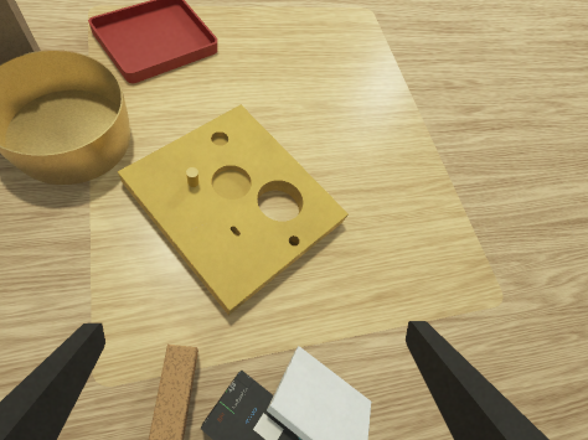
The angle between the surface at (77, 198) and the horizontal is 0°.
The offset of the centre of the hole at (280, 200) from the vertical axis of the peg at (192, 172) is 8 centimetres.
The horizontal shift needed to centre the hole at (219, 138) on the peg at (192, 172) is 6 centimetres.
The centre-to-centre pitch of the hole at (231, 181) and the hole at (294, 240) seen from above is 8 centimetres.
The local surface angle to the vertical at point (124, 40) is 90°.
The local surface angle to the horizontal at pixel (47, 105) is 0°.
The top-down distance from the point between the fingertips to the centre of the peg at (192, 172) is 16 centimetres.
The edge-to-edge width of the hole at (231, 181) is 4 centimetres.
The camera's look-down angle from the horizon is 61°.
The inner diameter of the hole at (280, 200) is 4 centimetres.
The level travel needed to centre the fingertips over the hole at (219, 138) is 21 centimetres.
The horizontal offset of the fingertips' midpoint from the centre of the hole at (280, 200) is 15 centimetres.
